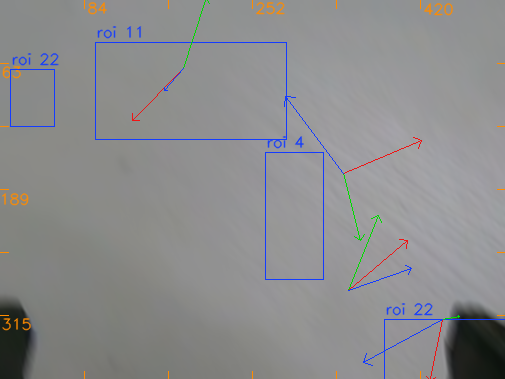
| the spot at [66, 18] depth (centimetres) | 41.9 |
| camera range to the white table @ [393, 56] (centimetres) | 42.4 |
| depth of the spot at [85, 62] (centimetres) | 41.6 |
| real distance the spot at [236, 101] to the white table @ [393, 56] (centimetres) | 9.0 |
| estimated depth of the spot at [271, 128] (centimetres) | 41.4 |
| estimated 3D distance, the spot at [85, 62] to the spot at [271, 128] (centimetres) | 10.6 |
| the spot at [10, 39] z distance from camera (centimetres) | 41.6 |
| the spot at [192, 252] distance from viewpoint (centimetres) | 40.1 |
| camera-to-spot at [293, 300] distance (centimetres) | 39.9 |
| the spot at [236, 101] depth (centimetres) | 41.6 |
